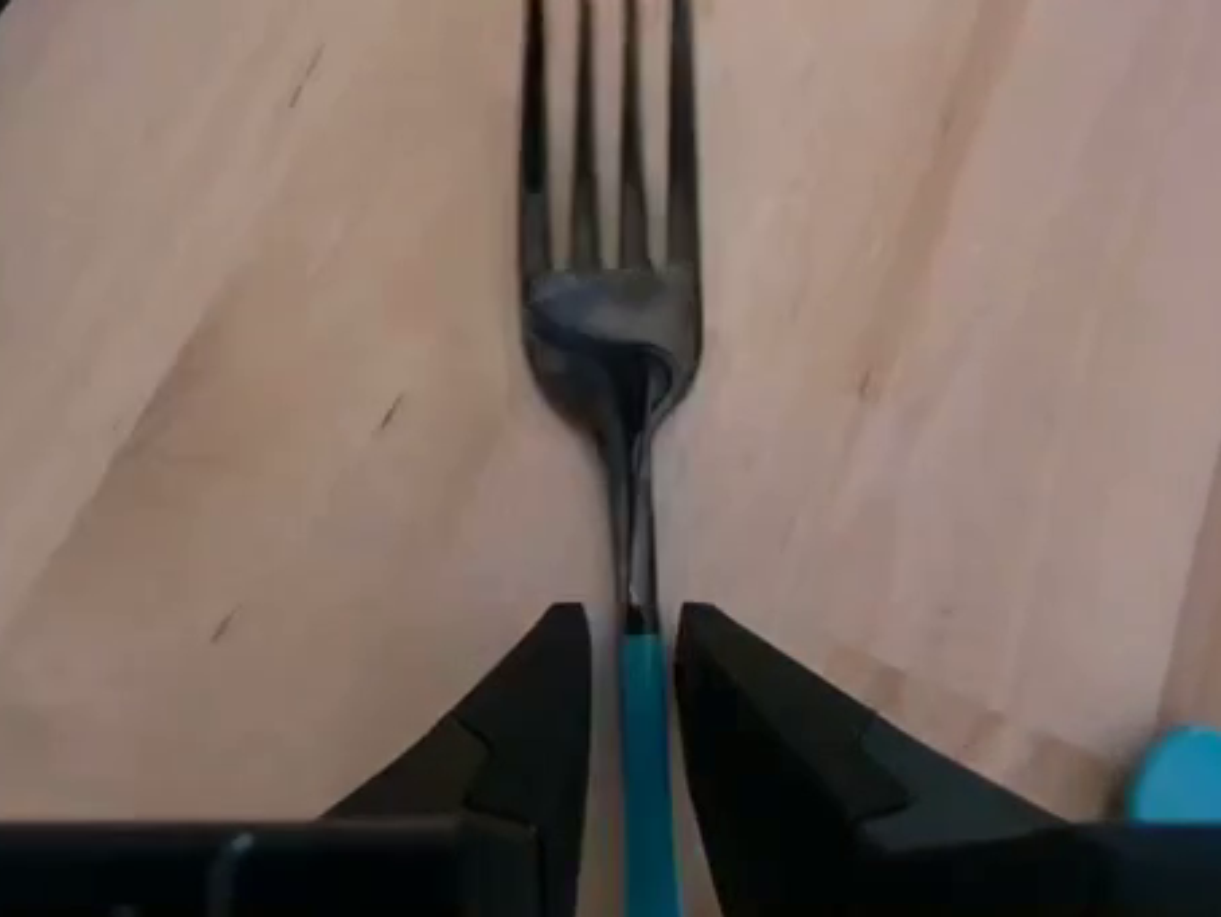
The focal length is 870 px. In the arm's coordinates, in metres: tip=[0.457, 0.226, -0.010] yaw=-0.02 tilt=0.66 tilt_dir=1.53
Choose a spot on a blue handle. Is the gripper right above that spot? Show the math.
Blue handle: at (641, 705)
Going straight down, the gripper lands at: (642, 635)
Offset right in the image ≈ -0.002 m
Offset up in the image ≈ -0.009 m
Image right, in the arm's axes = (cos(yaw), sin(yaw)) = (cos(-0.02), sin(-0.02)) = (1.000, -0.020)
Image up, in the arm's axes = (-sin(yaw), cos(yaw)) = (0.020, 1.000)
Move = offset right × image right + offset up × image up = -0.002 × (1.000, -0.020) + (-0.009) × (0.020, 1.000) = (-0.002, -0.009) m
New position = tip + move = (0.457, 0.226) + (-0.002, -0.009) = (0.455, 0.217) m
Distance to move = √((-0.002)² + (-0.009)²) = 0.009 m
Lined up (within 0.02 m)? 0.009 < 0.02, so yes
